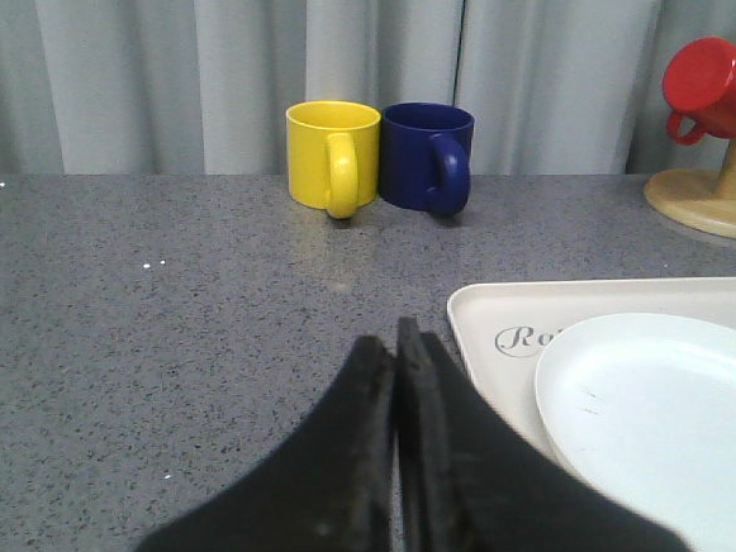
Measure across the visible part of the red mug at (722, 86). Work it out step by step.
True size ≈ 8.4 cm
Opposite edges: (718, 39), (727, 137)
Apparent size = √((727 - 718)² + (137 - 39)²) = 98 px
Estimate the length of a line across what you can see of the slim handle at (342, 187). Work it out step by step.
True size ≈ 7.4 cm
Opposite edges: (342, 133), (342, 218)
Apparent size = 218 - 133 = 85 px
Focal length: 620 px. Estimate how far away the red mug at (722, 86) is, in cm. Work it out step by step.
Distance from the camera = focal length × true size / apparent size = 620 × 8.4 / 98 = 53.1 cm
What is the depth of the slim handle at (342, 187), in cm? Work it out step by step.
Distance from the camera = focal length × true size / apparent size = 620 × 7.4 / 85 = 54.0 cm
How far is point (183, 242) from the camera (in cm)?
51.6
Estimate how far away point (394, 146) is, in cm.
57.4
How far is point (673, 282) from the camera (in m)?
0.471
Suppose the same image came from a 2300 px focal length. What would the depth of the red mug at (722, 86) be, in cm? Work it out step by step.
Distance from the camera = focal length × true size / apparent size = 2300 × 8.4 / 98 = 197.1 cm
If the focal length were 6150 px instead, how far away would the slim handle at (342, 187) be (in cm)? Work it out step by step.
Distance from the camera = focal length × true size / apparent size = 6150 × 7.4 / 85 = 535.4 cm
